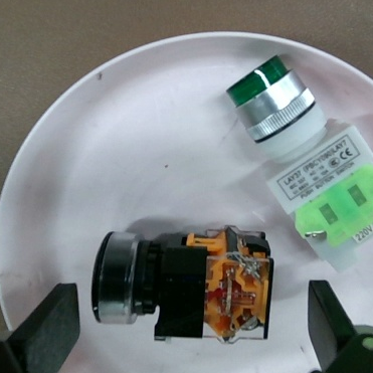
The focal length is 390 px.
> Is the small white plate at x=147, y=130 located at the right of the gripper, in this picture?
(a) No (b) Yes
(a)
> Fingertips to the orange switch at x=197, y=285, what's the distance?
23 mm
